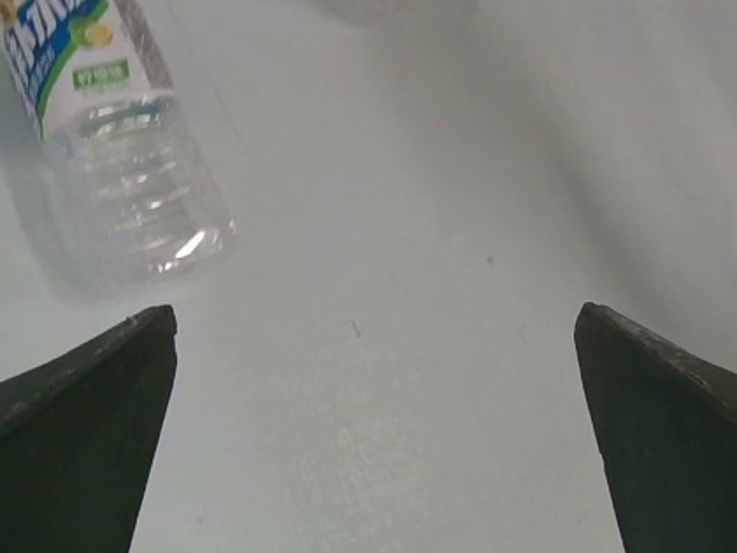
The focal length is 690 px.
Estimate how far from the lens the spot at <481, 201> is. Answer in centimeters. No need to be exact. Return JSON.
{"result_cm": 45}

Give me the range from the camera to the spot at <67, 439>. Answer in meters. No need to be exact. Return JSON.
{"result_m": 0.11}

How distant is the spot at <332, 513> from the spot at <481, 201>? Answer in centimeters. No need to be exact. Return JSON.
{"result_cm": 21}

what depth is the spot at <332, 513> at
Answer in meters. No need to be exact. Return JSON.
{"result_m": 0.37}

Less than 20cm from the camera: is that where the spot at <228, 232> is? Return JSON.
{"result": false}

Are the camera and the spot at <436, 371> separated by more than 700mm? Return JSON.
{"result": false}

